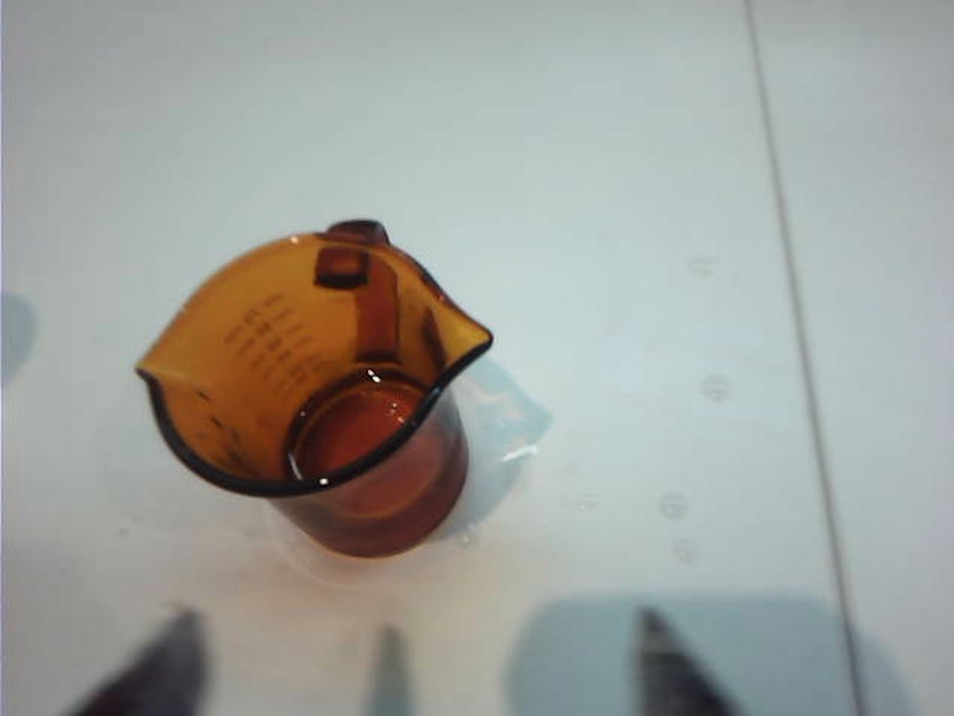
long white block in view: No.
